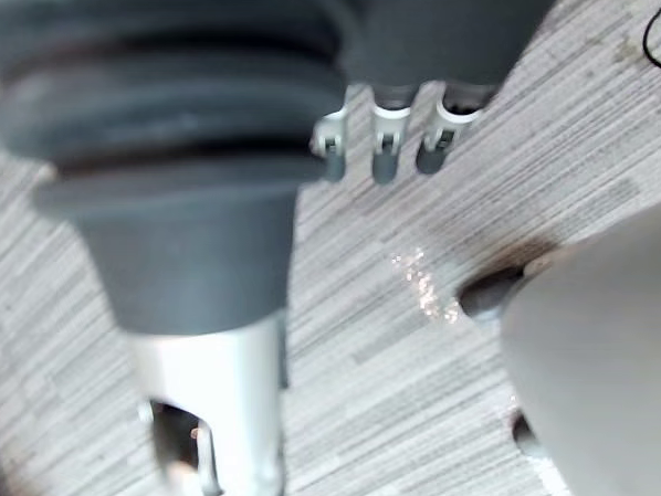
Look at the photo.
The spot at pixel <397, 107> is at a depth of 0.124 m.
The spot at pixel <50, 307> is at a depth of 0.929 m.
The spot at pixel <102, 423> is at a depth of 0.824 m.
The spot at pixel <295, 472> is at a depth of 0.652 m.
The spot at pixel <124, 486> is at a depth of 0.782 m.
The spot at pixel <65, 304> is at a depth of 0.910 m.
